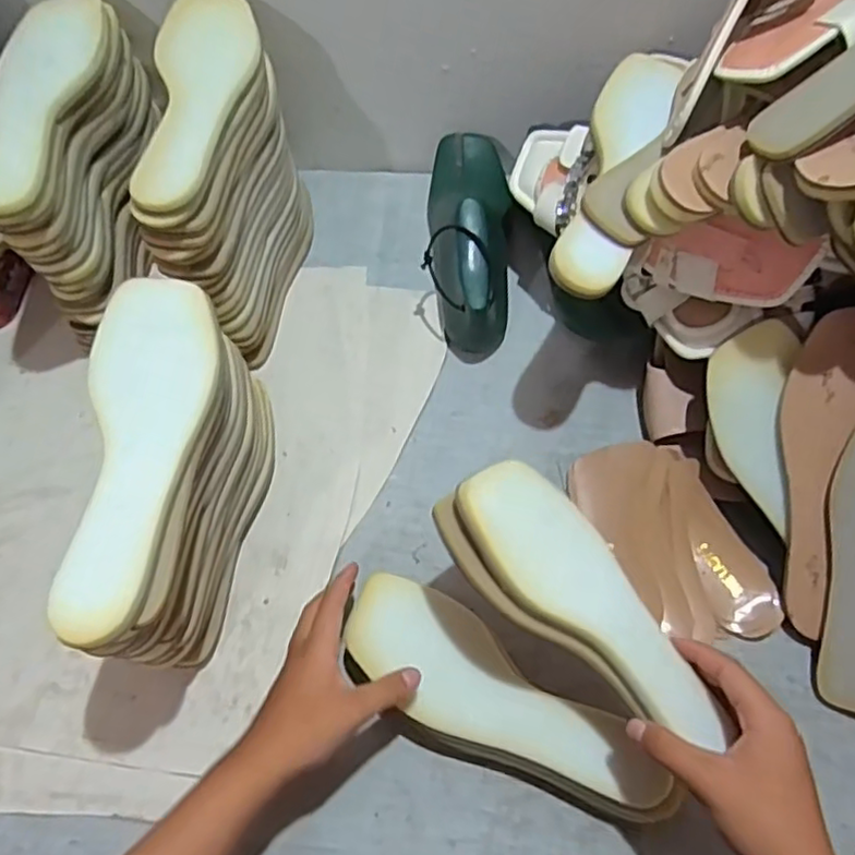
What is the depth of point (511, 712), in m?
0.463
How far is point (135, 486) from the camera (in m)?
0.417
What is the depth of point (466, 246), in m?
0.631
